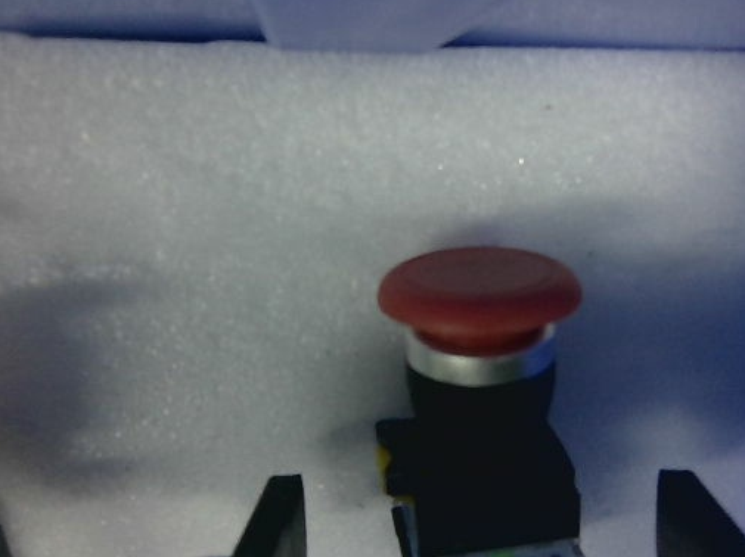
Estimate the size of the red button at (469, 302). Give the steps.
True span ≈ 4.0 cm
Edges: (379, 302), (579, 302)
Apparent span = 579 − 379 = 200 px
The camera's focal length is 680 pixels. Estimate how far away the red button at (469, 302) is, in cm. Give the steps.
Distance from the camera = focal length × true span / apparent span = 680 × 4.0 / 200 = 13.6 cm
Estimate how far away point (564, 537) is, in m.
0.136
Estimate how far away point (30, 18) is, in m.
0.121
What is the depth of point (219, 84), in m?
0.140
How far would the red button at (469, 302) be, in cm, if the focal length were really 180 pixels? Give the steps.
Distance from the camera = focal length × true span / apparent span = 180 × 4.0 / 200 = 3.6 cm
